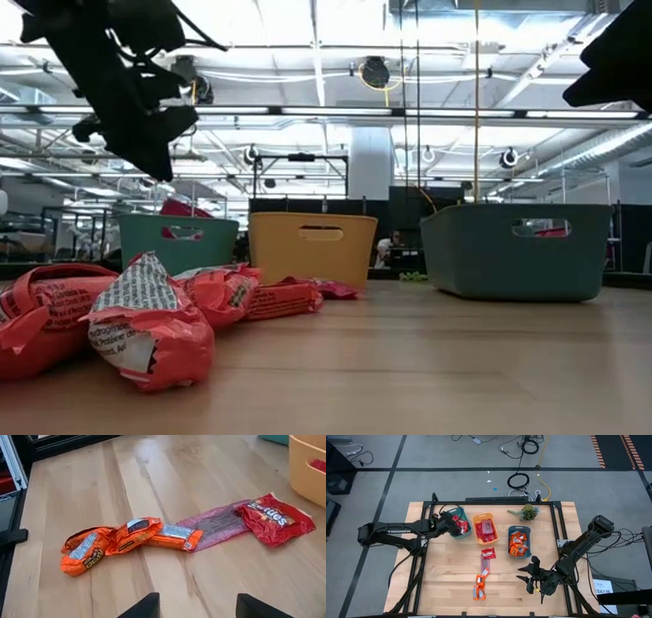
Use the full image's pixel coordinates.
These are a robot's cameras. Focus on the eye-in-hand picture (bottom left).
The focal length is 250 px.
Within 30 millimetres, is the end effector aimed at the pale mauve packet located at column 211, row 526? Yes or no?
No.
How far away does the pale mauve packet located at column 211, row 526 sit from the point where this was shot? Answer in mm.
327 millimetres.
how much further forward from fingertips to the red packet located at column 273, row 516
Answer in mm.
210 millimetres.
Where does the red packet located at column 273, row 516 sit laterally compared with the fingertips? Answer in mm.
109 millimetres right.
